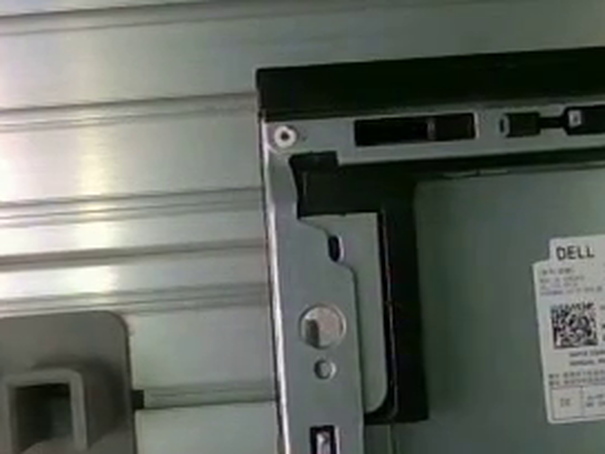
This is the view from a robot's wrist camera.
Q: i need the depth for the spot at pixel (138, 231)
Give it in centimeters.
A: 36.1 centimetres
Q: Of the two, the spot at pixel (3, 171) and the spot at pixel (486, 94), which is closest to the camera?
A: the spot at pixel (486, 94)
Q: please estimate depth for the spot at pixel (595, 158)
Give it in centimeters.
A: 20.2 centimetres
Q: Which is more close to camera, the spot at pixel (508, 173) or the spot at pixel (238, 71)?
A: the spot at pixel (508, 173)
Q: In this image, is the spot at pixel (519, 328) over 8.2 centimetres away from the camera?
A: yes
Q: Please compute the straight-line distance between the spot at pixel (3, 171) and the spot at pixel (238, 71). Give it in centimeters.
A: 10.6 centimetres
